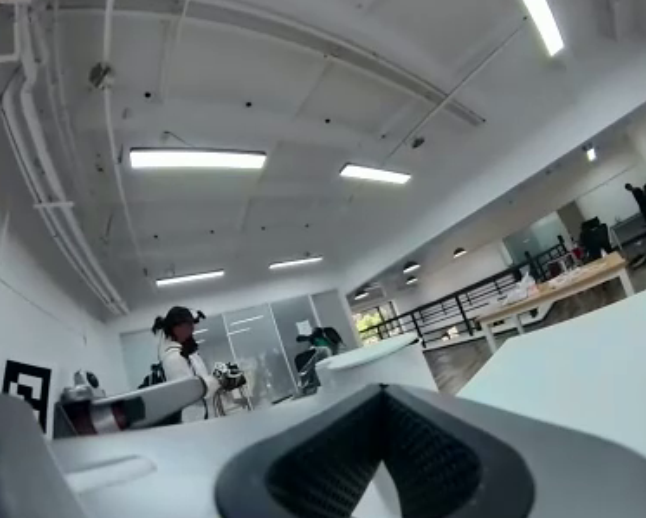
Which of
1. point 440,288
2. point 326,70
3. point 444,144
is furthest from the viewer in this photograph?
point 440,288

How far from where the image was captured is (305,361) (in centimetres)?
275.9

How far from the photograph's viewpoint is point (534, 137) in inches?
112.84

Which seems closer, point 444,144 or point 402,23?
point 402,23

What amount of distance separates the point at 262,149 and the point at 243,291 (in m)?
3.718

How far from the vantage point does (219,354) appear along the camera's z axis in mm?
5632

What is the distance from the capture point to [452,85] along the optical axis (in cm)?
272.0

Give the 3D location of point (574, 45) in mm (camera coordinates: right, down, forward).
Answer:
(3119, -2930, 1838)

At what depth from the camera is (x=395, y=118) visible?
3351 millimetres

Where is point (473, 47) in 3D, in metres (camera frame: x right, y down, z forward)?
(1.593, -2.478, 2.174)

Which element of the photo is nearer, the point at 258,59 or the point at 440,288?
the point at 258,59

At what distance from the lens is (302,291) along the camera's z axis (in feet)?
21.139

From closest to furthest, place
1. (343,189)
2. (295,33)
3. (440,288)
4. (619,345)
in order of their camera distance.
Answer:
(619,345) < (295,33) < (343,189) < (440,288)

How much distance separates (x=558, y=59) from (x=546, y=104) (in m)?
0.697

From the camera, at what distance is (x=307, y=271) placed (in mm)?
6653

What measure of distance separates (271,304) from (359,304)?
206.8 centimetres

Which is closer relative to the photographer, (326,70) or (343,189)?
(326,70)

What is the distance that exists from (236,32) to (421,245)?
4.537 meters

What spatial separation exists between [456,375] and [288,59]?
13.047ft

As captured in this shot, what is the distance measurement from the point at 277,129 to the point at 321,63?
101.1cm

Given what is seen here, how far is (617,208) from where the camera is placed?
350.5cm

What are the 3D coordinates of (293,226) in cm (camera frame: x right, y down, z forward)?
(-65.1, -71.6, 577.6)

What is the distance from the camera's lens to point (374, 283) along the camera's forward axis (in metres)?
6.305
